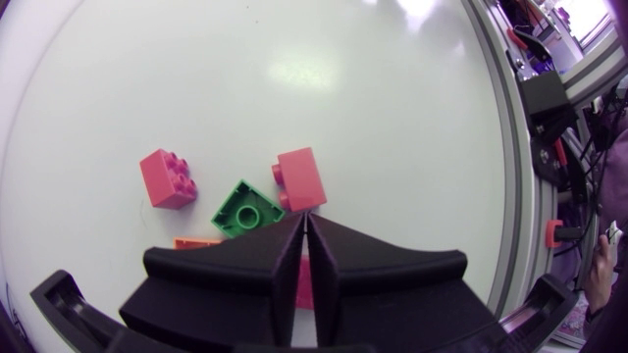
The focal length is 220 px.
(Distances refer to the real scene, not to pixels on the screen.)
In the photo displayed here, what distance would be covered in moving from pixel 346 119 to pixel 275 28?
0.366 feet

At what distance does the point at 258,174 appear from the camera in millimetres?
147

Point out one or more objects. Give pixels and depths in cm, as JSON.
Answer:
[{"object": "green brick", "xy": [245, 208], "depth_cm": 12.0}]

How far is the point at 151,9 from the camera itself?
193 millimetres

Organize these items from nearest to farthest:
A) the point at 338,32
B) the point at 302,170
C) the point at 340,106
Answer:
the point at 302,170 < the point at 340,106 < the point at 338,32

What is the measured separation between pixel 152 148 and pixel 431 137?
0.225 m

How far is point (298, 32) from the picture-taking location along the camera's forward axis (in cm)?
18.2

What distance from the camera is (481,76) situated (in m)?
0.189

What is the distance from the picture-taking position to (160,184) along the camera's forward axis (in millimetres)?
110

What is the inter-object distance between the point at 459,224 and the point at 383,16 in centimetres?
22.2

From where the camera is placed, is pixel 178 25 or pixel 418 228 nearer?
pixel 418 228

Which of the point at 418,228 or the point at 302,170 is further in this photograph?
the point at 418,228

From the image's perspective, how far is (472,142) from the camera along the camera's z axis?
0.539 feet

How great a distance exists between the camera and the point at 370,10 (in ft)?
0.657

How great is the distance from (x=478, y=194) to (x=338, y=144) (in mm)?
138

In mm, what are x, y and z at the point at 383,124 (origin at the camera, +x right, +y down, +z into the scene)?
(61, -27, 162)

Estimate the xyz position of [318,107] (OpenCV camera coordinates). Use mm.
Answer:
(11, -39, 162)

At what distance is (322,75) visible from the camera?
6.70 inches
